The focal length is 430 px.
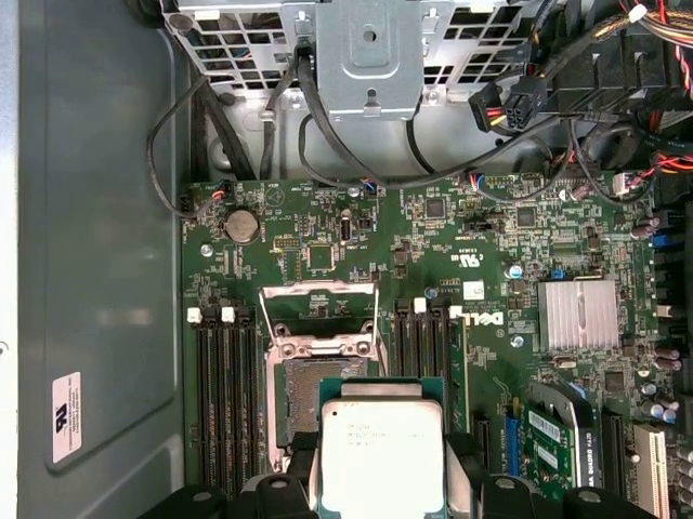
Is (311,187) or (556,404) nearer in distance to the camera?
(556,404)

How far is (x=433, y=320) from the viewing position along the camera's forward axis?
0.26 metres

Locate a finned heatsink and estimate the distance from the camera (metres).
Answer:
(579, 314), 0.262 metres

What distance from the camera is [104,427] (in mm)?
186

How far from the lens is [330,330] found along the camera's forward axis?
0.889 feet

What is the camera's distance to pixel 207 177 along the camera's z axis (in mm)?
291

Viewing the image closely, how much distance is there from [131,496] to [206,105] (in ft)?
0.77

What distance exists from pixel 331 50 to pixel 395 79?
0.03 meters

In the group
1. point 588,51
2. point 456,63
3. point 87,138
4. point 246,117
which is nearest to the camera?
point 87,138

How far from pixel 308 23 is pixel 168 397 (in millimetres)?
220

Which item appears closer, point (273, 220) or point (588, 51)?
point (588, 51)

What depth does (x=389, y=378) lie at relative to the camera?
15.7 centimetres

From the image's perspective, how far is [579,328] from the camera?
0.26 m

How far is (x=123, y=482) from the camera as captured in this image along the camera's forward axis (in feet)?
0.66

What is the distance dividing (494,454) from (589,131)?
21.2 cm

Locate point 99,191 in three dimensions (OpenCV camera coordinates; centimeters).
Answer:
(-10.8, -3.2, 18.5)

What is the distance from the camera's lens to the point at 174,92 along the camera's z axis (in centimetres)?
27.1

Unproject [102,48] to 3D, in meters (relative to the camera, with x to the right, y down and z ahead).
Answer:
(-0.110, -0.098, 0.190)

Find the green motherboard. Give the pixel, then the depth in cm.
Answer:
(433, 260), 27.3 cm
